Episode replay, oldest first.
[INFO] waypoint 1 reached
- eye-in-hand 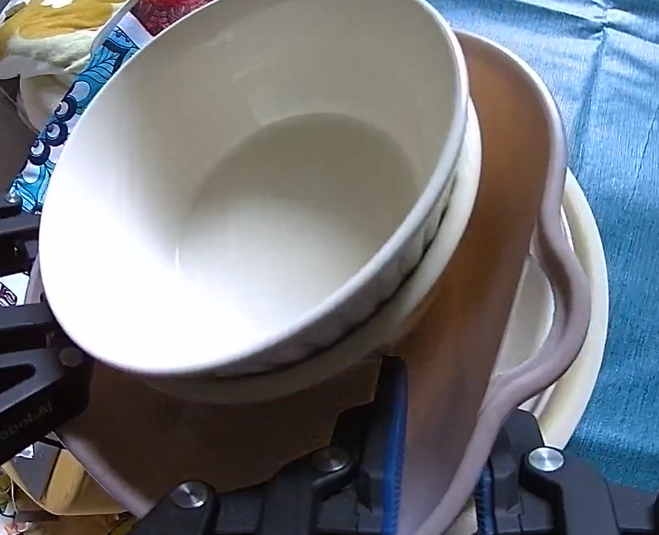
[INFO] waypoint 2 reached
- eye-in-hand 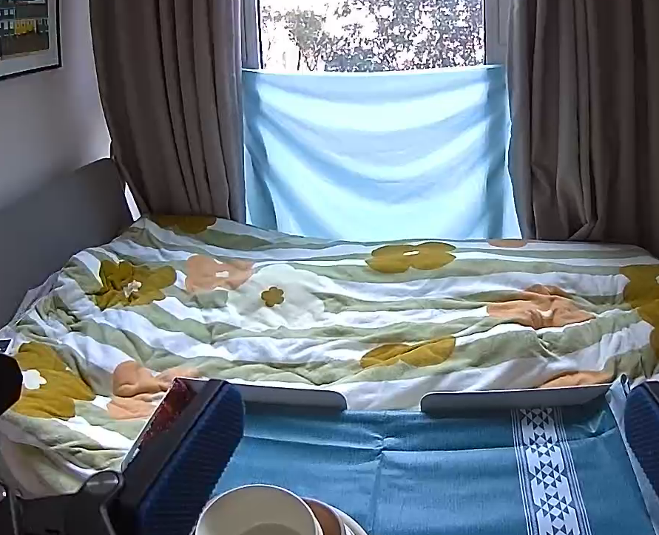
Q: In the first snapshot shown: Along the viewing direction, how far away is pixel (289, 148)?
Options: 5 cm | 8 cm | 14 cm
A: 14 cm
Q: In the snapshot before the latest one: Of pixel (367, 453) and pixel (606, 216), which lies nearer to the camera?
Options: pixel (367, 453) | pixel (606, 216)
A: pixel (367, 453)
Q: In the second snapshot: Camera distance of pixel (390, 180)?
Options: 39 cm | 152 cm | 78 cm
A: 152 cm
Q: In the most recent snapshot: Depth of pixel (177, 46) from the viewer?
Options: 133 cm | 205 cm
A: 133 cm
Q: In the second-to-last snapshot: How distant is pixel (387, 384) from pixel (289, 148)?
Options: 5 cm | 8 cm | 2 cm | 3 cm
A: 8 cm
